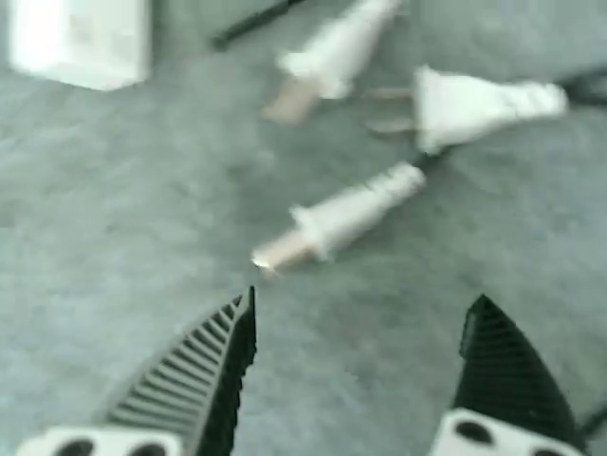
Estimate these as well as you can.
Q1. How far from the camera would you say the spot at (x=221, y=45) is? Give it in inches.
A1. about 5in

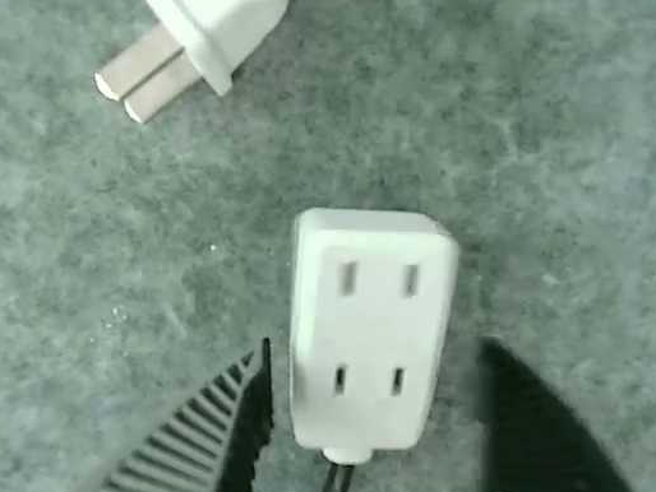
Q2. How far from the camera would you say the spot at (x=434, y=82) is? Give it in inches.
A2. about 4in

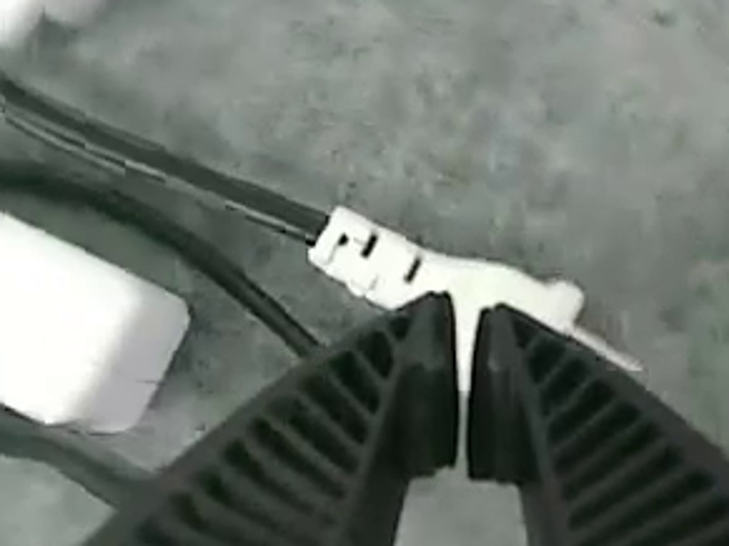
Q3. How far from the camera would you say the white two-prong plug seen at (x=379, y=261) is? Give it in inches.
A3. about 7in

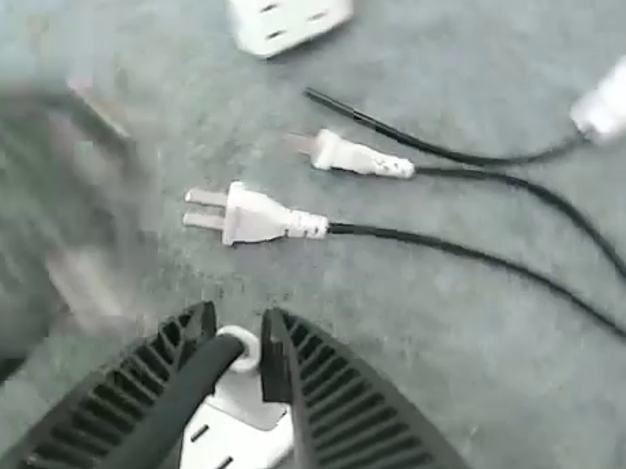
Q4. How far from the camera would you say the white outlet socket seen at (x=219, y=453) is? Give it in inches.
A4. about 8in

